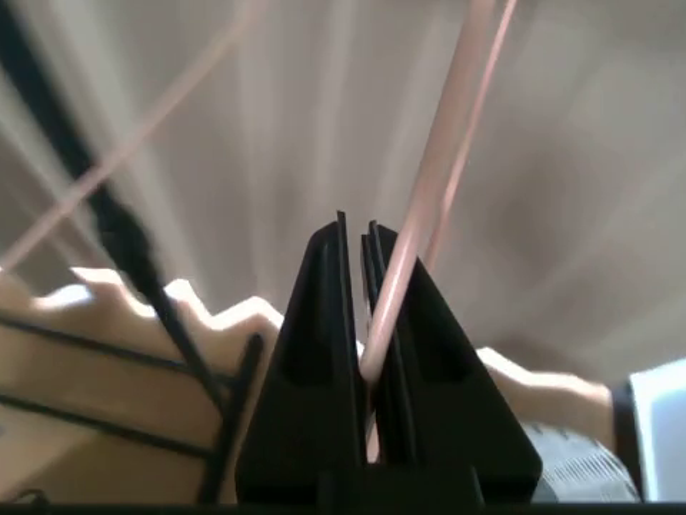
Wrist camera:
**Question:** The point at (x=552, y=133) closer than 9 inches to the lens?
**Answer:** No.

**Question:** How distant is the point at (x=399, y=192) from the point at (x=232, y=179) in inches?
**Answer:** 8.8 inches.

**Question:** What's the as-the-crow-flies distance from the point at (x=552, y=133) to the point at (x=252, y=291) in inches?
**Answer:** 26.6 inches.

